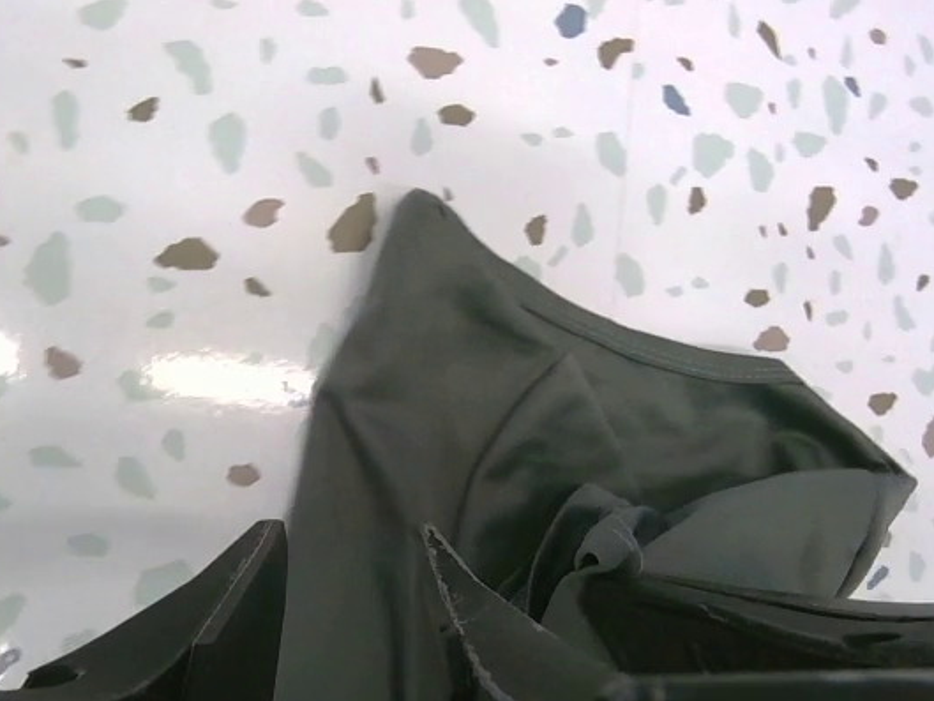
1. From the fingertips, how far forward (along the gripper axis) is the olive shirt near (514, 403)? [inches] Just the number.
3.7
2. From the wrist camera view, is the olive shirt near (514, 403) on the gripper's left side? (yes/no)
no
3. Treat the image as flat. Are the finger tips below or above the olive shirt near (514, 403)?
below
